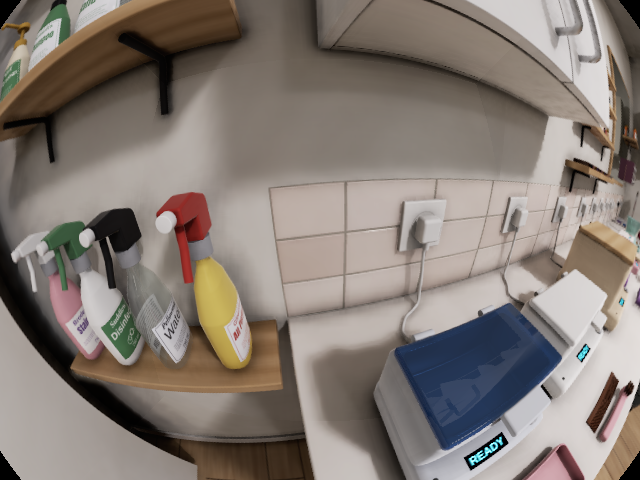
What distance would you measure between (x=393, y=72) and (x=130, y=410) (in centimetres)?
126.2

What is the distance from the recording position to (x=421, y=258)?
0.353 metres

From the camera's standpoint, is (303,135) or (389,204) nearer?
(303,135)

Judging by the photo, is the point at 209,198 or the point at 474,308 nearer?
the point at 209,198

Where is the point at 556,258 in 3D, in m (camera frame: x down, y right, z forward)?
(0.060, 0.763, 0.463)

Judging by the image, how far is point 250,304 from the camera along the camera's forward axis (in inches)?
14.08

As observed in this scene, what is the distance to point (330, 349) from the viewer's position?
320 millimetres

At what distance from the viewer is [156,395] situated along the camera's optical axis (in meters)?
0.460

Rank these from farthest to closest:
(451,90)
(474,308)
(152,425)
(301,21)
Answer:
1. (152,425)
2. (474,308)
3. (451,90)
4. (301,21)

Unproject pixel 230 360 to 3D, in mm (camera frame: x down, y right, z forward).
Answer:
(164, -122, 268)

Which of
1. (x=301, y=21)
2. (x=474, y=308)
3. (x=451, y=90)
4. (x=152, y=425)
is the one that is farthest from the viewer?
(x=152, y=425)

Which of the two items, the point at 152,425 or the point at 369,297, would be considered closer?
the point at 369,297

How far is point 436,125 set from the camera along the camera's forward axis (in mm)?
280

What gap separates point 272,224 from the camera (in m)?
0.304

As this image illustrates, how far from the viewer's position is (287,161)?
27.1 cm

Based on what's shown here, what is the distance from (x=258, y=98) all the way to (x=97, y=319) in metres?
0.373

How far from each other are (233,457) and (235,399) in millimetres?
518

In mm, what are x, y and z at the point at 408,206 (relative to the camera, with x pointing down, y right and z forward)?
(-49, 130, 320)

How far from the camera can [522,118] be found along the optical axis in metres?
0.292

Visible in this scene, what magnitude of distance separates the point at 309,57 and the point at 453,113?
225mm

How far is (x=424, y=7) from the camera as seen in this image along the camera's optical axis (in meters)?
0.096

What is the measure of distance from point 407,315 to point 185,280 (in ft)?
1.114

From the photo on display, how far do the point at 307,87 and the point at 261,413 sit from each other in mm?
816
